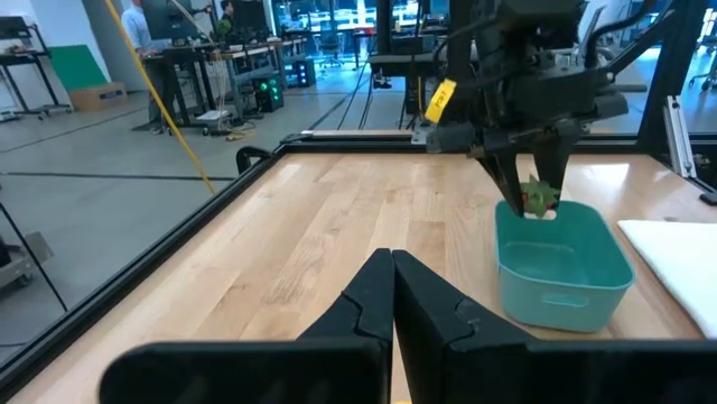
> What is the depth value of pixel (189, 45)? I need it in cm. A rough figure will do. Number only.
401
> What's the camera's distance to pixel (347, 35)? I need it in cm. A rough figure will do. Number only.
507
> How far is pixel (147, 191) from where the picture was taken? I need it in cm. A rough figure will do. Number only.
291
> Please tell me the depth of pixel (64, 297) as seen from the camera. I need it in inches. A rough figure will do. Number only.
69
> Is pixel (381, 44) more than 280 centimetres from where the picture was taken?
no
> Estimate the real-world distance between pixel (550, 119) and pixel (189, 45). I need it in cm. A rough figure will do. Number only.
458
